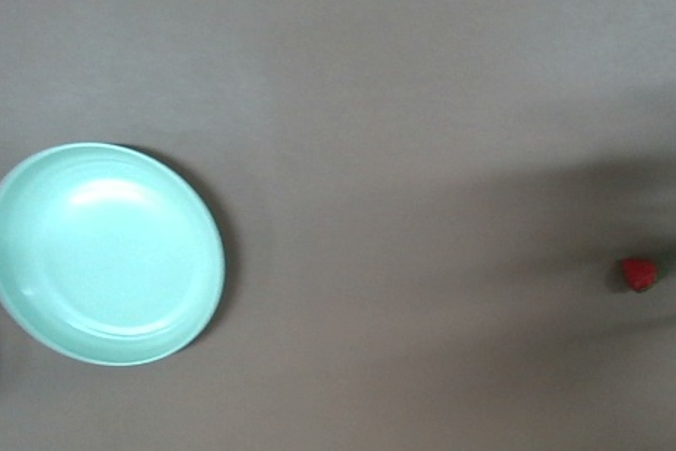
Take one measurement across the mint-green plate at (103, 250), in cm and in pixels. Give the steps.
Physical size ≈ 19.7 cm
Opposite edges: (103, 144), (103, 363)
Size in pixels = 363 - 144 = 219 px
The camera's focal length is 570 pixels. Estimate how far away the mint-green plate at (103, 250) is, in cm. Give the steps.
Distance = focal length × physical size / size in pixels = 570 × 19.7 / 219 = 51.3 cm
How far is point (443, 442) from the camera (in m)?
0.60
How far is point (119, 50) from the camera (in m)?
0.47
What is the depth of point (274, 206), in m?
0.52
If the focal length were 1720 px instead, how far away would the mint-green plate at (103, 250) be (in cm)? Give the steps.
Distance = focal length × physical size / size in pixels = 1720 × 19.7 / 219 = 154.7 cm
